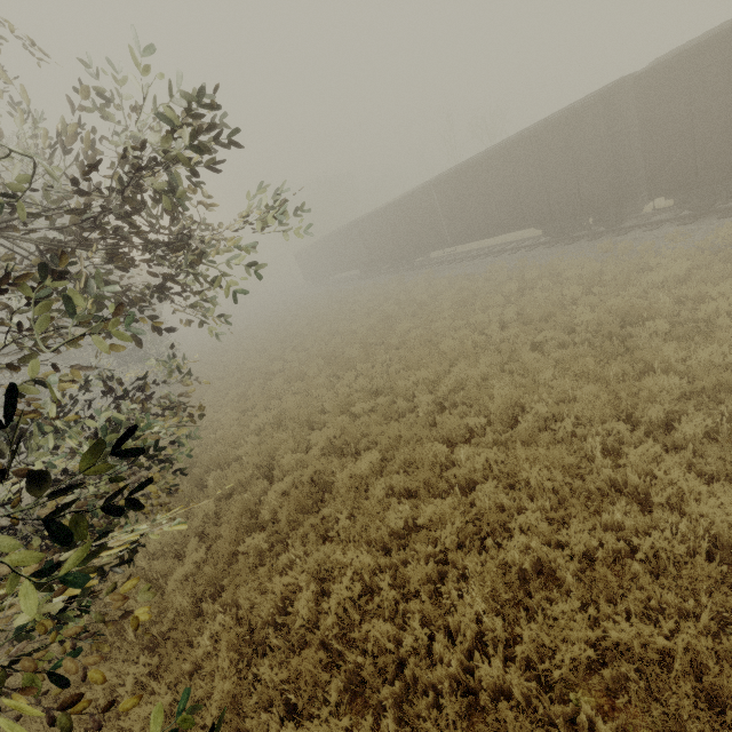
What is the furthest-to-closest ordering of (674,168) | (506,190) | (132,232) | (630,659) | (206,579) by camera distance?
(506,190), (674,168), (206,579), (132,232), (630,659)

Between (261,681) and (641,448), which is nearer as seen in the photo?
(261,681)

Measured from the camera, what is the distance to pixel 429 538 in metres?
5.50

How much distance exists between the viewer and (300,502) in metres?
7.12

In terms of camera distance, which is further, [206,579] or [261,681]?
[206,579]

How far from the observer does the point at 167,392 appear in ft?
26.1

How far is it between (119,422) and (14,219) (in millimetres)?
2809

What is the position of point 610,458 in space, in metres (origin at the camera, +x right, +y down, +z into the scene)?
(3.84, 1.45, 5.75)

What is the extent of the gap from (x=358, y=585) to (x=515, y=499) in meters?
2.60

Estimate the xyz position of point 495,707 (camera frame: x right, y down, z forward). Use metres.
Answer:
(1.26, 3.32, 3.56)

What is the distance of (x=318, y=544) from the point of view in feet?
20.8

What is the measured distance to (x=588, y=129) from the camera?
1267 centimetres

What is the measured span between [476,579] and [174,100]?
589cm

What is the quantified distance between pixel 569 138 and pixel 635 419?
39.7 ft

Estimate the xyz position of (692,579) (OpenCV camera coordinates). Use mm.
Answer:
(3090, 2018, 3463)

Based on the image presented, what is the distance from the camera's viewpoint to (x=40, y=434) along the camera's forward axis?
493 centimetres

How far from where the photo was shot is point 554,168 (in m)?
14.3

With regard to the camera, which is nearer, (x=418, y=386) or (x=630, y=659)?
(x=630, y=659)

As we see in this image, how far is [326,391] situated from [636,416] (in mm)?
8478

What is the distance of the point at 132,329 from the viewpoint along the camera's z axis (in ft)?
11.2

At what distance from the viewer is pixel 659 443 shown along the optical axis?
5383 mm

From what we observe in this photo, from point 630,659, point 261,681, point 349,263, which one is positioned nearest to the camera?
point 630,659
